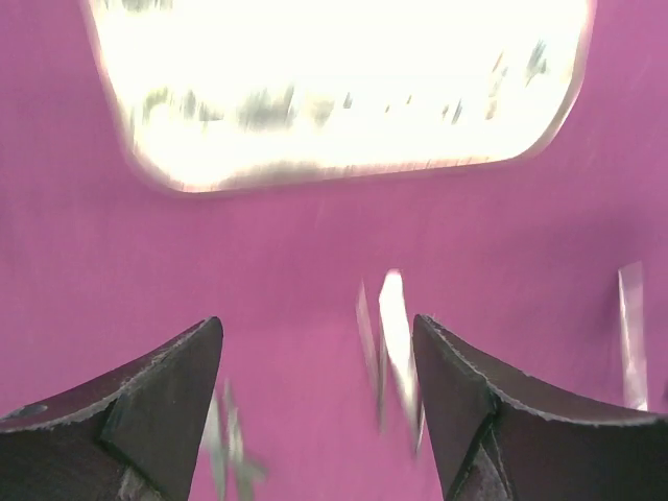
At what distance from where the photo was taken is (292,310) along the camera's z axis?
269 millimetres

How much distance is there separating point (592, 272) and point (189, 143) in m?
0.28

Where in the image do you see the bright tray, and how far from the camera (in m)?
(344, 94), 0.221 m

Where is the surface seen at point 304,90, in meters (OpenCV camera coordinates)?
(-0.020, -0.088, 0.218)

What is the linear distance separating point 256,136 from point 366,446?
249mm

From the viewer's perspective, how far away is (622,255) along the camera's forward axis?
280 mm

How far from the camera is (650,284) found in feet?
0.96

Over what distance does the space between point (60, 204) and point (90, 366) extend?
112mm

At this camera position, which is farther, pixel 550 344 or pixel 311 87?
pixel 550 344

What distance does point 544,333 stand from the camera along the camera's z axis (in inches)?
11.77

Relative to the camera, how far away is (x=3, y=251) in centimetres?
23.4

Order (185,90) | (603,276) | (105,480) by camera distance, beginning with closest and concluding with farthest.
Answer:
(105,480) < (185,90) < (603,276)

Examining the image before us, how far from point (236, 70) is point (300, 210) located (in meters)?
0.08

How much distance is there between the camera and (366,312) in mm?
276

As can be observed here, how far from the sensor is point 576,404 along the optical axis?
0.07 meters

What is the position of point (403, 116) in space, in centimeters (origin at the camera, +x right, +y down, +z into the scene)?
(3.5, -7.7, 22.9)

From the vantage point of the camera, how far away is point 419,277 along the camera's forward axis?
26.9cm

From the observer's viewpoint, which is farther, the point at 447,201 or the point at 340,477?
the point at 340,477
